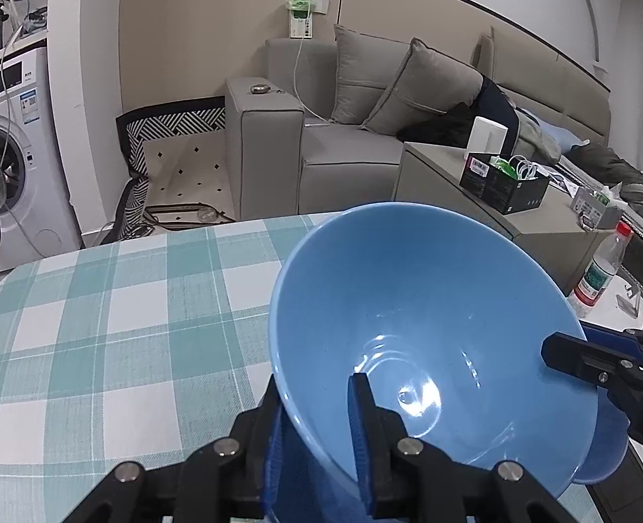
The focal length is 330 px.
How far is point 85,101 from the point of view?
2.668 ft

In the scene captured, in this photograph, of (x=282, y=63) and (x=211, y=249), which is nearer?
(x=211, y=249)

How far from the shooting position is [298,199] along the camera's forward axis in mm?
1062

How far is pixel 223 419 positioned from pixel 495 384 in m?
0.22

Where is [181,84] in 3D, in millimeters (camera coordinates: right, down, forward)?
(-662, -869, 1328)

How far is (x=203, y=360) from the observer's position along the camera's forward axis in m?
0.30

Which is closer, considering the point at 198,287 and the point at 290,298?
the point at 290,298

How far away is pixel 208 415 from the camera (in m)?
0.26

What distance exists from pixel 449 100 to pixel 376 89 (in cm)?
31.7

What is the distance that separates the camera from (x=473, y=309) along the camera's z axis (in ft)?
0.63

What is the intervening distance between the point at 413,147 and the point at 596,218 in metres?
0.51

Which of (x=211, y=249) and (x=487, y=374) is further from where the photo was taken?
(x=211, y=249)

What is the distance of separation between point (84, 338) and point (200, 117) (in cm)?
143.3

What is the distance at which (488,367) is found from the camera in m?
0.18

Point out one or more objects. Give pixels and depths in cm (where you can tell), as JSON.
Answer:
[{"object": "sofa", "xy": [354, 154], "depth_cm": 107.8}, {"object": "water bottle", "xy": [599, 271]}]

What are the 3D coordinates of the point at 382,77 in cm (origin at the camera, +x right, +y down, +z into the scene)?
(26.3, -80.7, 126.6)

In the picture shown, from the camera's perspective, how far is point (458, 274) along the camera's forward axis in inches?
7.63

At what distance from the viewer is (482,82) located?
1201 millimetres
